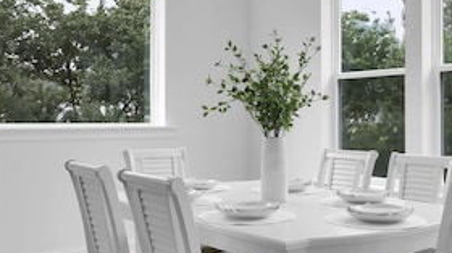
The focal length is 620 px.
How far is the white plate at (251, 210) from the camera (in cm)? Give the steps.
Edge pixels: (216, 206), (279, 206)
Physical size ≈ 22.8 cm
Size in pixels = 279 - 216 = 63 px
Distance = focal length * physical size / size in pixels = 620 * 22.8 / 63 = 224.4 cm
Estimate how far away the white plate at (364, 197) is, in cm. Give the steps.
Edge pixels: (336, 193), (387, 195)
Physical size ≈ 21.6 cm
Size in pixels = sqrt((387 - 336)^2 + (195 - 193)^2) = 51 px
Distance = focal length * physical size / size in pixels = 620 * 21.6 / 51 = 262.6 cm
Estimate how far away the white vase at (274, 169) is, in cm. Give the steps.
Edge pixels: (274, 135), (273, 202)
Physical size ≈ 29.4 cm
Size in pixels = sqrt((274 - 273)^2 + (202 - 135)^2) = 67 px
Distance = focal length * physical size / size in pixels = 620 * 29.4 / 67 = 272.1 cm
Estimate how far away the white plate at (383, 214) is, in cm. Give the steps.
Edge pixels: (347, 210), (412, 210)
Physical size ≈ 23.3 cm
Size in pixels = 412 - 347 = 65 px
Distance = focal length * physical size / size in pixels = 620 * 23.3 / 65 = 222.2 cm
